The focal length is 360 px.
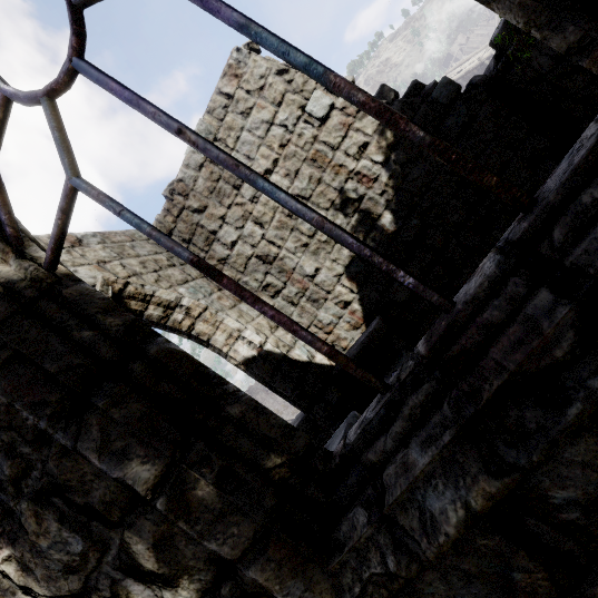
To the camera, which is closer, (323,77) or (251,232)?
(323,77)

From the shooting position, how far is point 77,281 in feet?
4.91

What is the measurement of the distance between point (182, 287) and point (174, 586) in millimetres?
4860

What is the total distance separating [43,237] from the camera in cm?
507

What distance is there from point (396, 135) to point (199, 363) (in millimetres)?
5664

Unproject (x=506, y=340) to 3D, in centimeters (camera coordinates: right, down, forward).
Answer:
(55, 11, 91)

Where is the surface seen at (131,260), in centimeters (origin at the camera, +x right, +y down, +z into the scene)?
(-262, -62, 580)

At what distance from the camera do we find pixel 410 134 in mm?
1012

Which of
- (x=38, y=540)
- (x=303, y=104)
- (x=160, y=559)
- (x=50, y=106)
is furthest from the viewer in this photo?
(x=303, y=104)

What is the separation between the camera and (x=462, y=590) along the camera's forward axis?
1.08m

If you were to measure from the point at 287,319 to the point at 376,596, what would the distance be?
907 millimetres

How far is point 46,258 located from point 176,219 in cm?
610

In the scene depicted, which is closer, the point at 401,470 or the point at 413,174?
the point at 401,470

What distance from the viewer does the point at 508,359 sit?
89 cm

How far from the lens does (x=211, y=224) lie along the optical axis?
7042 millimetres

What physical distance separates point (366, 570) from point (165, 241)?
1.28m

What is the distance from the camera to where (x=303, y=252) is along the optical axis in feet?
21.9

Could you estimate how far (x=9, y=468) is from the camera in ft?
4.85

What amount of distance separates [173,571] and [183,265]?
18.7 feet

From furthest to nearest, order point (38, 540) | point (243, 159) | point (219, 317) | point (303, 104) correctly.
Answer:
point (243, 159)
point (303, 104)
point (219, 317)
point (38, 540)

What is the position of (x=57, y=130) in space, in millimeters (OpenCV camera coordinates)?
(-844, -592, 1307)

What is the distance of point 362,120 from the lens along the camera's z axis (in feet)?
19.4
